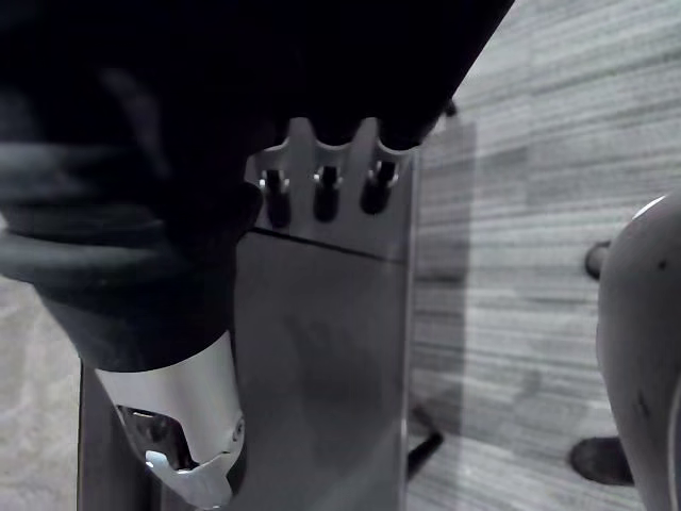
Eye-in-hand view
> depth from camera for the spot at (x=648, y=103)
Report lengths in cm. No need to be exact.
About 44 centimetres from the camera.
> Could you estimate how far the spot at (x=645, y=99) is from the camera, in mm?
Its depth is about 445 millimetres.
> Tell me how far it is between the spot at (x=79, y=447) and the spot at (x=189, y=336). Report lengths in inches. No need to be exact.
approx 7 inches
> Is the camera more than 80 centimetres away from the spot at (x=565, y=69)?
nope
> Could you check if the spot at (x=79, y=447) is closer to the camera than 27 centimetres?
yep
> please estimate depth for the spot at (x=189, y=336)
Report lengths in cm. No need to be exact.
The depth is 6 centimetres.
